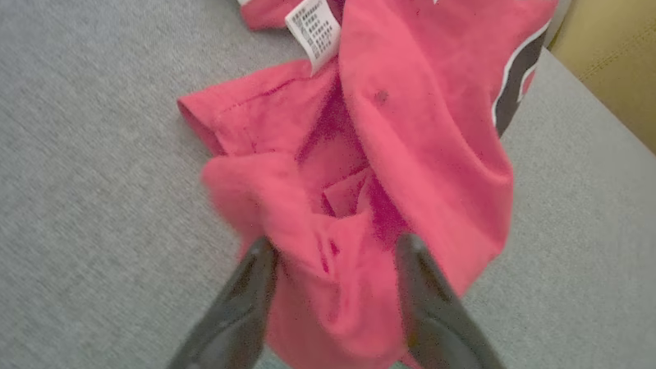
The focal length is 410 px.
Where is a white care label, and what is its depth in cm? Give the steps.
Position in the image: (314, 25)
Endpoints: (297, 41), (335, 18)
Span in pixels = sqrt((335 - 297)^2 + (41 - 18)^2) = 44 px
Actual span ≈ 2.1 cm
Distance = focal length * actual span / span in pixels = 410 * 2.1 / 44 = 19.6 cm
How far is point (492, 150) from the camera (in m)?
0.15
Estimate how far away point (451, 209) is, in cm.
15.3
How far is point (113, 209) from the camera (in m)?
0.15
